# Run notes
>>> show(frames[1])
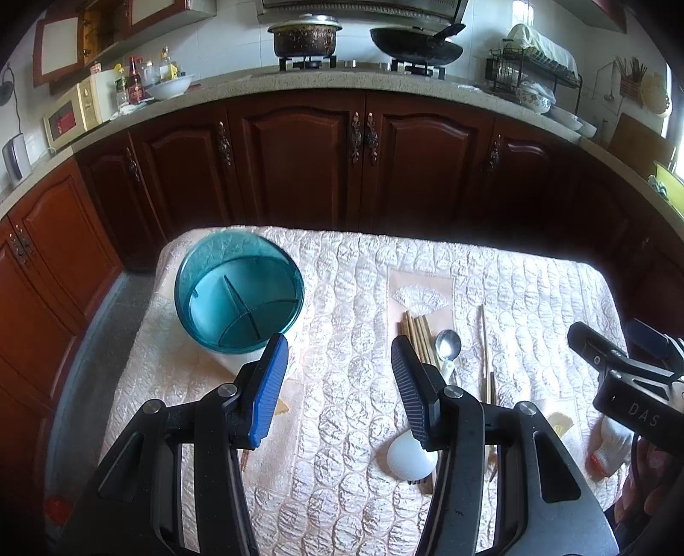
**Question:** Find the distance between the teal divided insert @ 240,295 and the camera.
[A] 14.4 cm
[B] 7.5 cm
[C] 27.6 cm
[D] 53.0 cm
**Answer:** [C]

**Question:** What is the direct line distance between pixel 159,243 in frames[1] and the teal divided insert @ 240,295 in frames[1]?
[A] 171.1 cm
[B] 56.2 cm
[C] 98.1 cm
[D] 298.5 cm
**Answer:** [C]

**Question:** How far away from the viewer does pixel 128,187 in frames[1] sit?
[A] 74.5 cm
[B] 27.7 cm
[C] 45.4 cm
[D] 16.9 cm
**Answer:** [A]

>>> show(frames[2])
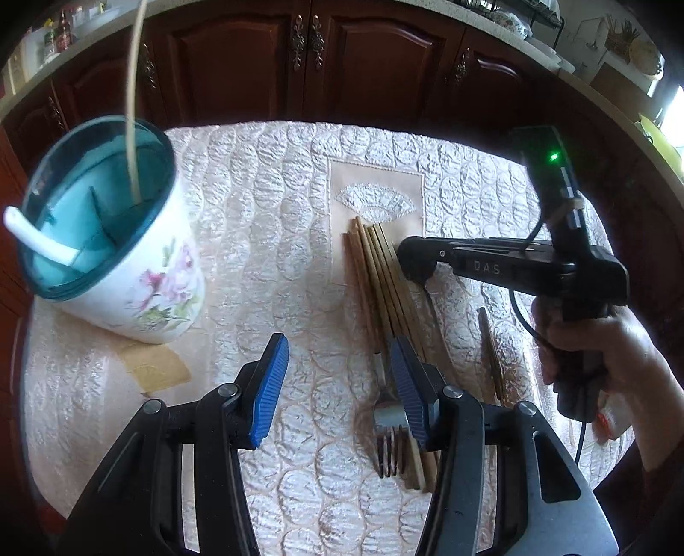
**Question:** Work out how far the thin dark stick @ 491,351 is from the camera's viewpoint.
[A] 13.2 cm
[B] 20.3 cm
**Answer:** [B]

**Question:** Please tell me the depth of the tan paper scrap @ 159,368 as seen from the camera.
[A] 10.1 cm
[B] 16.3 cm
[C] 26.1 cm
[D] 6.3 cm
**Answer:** [B]

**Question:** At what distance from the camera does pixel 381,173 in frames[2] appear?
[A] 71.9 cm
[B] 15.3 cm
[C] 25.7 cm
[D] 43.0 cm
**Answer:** [C]

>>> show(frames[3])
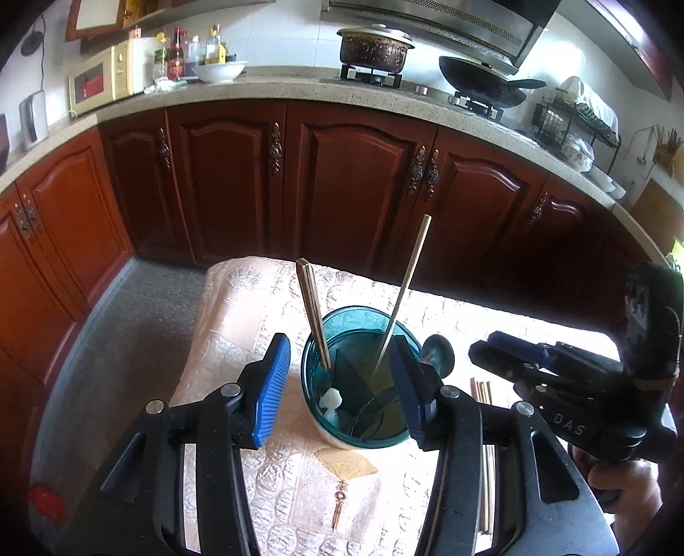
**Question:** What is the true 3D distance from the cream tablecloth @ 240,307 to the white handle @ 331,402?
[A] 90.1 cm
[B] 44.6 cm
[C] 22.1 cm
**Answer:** [C]

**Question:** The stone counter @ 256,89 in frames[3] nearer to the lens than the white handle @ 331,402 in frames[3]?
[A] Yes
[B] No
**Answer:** [B]

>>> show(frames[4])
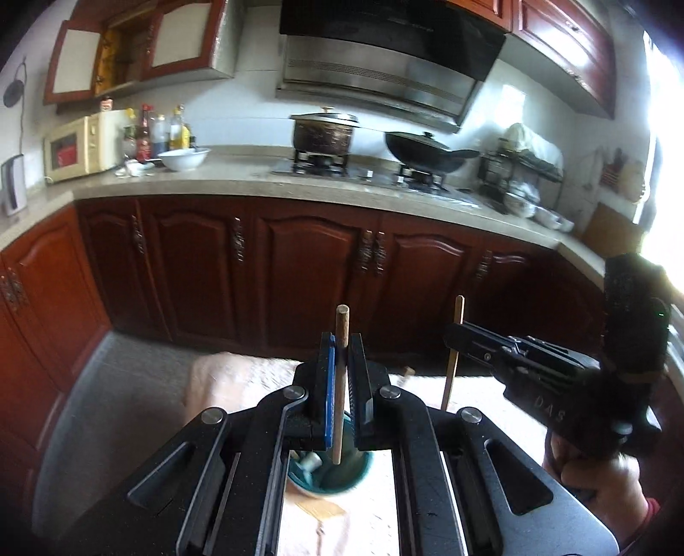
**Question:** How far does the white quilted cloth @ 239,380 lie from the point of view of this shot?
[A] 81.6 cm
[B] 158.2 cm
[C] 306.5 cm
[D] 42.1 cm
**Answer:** [D]

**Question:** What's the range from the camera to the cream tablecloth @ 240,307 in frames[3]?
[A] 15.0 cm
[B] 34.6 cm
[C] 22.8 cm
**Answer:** [B]

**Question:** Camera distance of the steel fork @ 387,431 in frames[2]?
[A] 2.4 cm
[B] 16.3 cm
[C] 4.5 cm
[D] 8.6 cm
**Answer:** [B]

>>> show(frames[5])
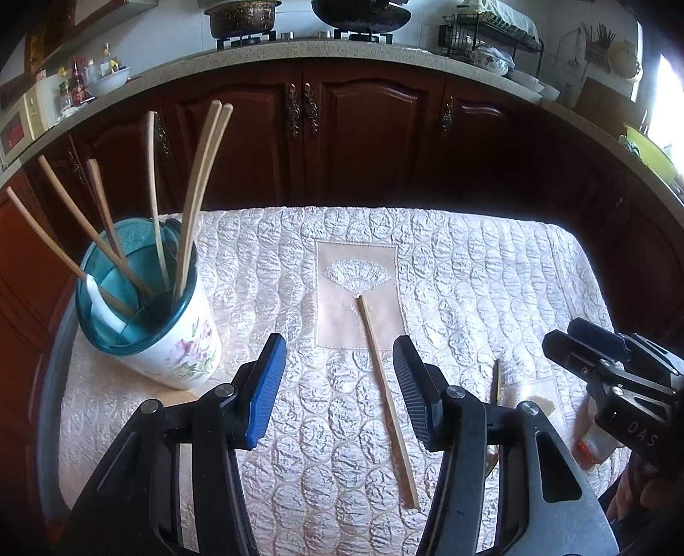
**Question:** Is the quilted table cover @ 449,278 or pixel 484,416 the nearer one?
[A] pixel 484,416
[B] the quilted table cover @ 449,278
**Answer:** [A]

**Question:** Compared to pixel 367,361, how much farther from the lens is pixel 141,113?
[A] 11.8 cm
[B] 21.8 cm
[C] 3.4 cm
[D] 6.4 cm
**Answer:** [B]

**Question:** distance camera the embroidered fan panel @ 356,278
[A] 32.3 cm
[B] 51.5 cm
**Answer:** [A]

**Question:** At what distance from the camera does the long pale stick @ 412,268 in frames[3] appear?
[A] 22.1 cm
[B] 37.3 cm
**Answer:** [A]

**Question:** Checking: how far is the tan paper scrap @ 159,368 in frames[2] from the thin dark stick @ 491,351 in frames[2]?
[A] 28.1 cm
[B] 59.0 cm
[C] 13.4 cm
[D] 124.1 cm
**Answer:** [A]

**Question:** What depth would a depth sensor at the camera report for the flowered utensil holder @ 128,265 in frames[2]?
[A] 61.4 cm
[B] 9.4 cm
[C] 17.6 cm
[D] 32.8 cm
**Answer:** [B]

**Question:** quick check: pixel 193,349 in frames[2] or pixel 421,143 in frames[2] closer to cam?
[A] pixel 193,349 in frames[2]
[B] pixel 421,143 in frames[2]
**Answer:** [A]

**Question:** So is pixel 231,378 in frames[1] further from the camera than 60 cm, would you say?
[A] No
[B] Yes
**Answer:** [A]

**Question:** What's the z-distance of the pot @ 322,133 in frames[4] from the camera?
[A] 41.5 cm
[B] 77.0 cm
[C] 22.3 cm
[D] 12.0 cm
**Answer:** [B]

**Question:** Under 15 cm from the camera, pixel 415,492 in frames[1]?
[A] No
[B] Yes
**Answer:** [A]

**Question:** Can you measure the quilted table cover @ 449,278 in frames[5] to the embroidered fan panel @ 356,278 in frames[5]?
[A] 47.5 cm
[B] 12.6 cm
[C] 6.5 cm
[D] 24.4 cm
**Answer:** [B]

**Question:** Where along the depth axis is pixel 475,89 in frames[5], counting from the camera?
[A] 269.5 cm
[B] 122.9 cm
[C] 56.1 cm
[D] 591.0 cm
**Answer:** [C]

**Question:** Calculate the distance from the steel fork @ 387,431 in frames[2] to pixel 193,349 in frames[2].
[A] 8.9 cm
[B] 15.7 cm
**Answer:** [B]

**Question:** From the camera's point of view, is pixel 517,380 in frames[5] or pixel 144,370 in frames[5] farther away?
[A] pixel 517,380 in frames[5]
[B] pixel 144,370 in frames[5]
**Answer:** [A]

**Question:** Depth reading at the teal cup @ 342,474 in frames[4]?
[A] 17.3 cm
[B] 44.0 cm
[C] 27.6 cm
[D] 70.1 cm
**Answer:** [C]

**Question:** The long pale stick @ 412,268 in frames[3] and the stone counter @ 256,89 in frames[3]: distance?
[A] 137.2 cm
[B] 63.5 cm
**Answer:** [B]

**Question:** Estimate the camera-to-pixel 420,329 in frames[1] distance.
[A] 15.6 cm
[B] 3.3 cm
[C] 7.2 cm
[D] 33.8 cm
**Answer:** [D]

